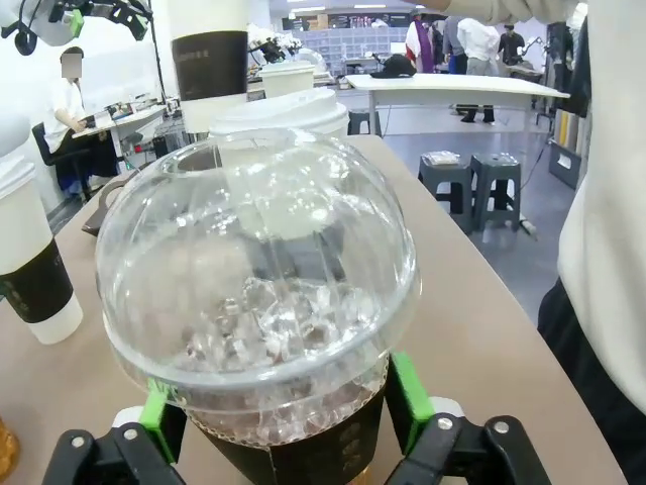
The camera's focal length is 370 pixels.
Query: Point to an iced coffee cup. Write missing for anything that's not in the picture.
Result: <257, 273>
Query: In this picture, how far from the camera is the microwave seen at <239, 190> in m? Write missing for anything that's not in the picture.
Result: missing
Query: Along the optical axis, what's the offset from the point at <208, 237> to the point at <429, 33> in m?
Result: About 4.961 m
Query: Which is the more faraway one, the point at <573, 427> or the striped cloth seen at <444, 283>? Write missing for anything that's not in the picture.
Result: missing
